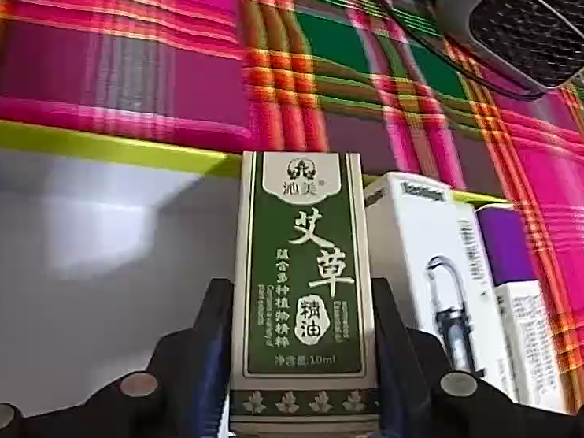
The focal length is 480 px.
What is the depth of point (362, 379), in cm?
9.2
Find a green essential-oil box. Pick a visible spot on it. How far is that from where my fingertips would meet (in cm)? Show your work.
Where the fingertips would meet: pixel (299, 291), depth ≈ 13.1 cm
Green essential-oil box: pixel (303, 328), depth ≈ 9.7 cm
Ahead = object depth − fingertip depth = 9.7 − 13.1 = -3.4 cm
Right of the fingertips ≈ 0.1 cm
Down from the fingertips ≈ -0.1 cm
Total distance = √(ahead² + right² + down²) = √((-3.4)² + 0.1² + (-0.1)²) = 3.4 cm
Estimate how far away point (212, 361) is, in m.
0.086
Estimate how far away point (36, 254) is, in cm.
12.1
